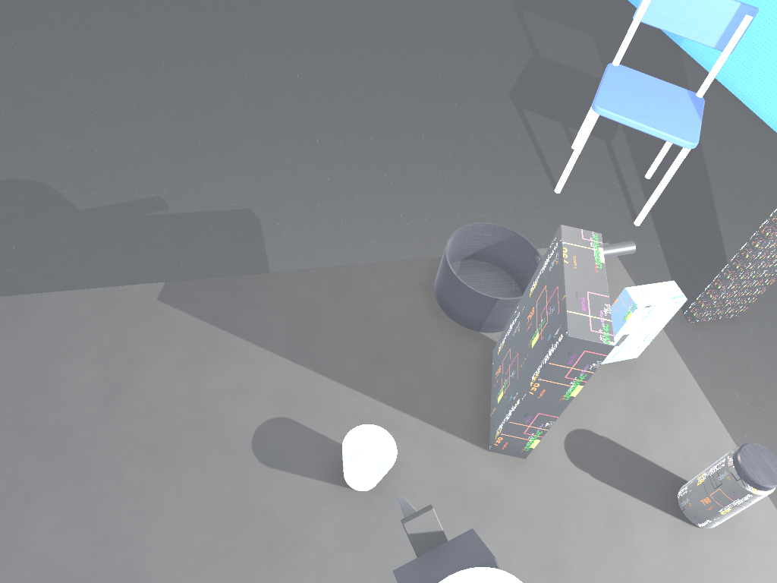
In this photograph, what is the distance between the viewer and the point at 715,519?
872 millimetres

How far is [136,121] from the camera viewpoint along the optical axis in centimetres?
268.4

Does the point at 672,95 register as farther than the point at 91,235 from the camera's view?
Yes

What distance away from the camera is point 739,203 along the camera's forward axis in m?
3.054

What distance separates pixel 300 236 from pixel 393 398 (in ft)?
5.123

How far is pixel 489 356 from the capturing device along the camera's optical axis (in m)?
1.030

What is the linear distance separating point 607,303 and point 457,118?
8.263ft

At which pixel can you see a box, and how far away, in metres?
[642,316], 0.959 metres

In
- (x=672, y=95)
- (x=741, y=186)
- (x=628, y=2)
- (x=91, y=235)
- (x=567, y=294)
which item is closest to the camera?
(x=567, y=294)

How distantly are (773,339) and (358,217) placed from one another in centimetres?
173.1

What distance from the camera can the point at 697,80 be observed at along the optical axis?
3.782 meters

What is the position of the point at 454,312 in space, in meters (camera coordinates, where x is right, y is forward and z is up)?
(0.111, 1.049, -0.035)

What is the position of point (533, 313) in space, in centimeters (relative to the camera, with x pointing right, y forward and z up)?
(19.5, 84.5, -3.0)

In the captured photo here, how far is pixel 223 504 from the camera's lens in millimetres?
809

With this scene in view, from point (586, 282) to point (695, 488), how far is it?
0.369 metres

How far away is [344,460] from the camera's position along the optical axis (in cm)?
79.4

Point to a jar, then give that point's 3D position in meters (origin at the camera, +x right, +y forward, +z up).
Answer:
[729,485], at (0.445, 0.819, -0.253)

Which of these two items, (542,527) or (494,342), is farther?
(494,342)

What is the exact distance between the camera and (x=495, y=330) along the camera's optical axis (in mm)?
1058
